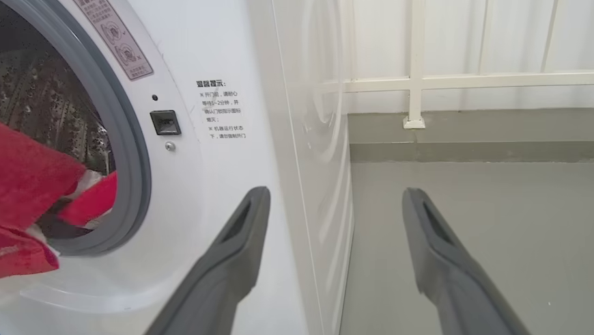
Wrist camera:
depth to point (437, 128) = 1.185 m.
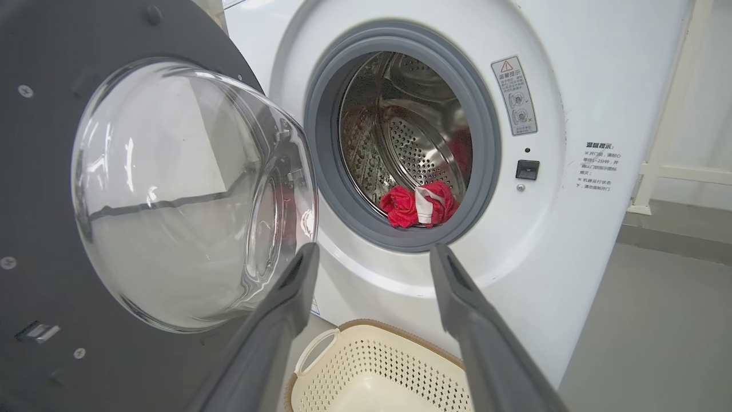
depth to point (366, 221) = 0.561 m.
